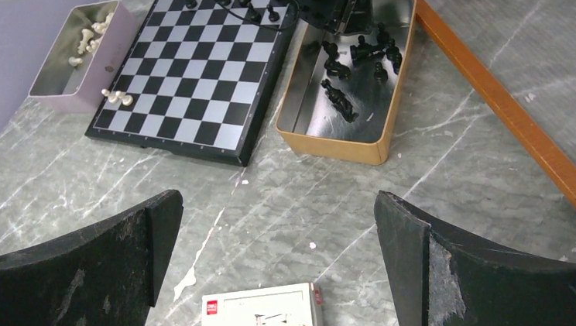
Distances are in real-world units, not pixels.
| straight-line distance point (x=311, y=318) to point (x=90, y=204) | 35.4 cm. |
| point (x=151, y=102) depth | 48.3 cm. |
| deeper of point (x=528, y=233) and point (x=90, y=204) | Point (x=90, y=204). |
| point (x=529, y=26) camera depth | 36.1 cm. |
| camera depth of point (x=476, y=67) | 33.8 cm. |
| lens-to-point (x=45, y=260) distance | 7.2 cm. |
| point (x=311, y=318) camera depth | 29.0 cm. |
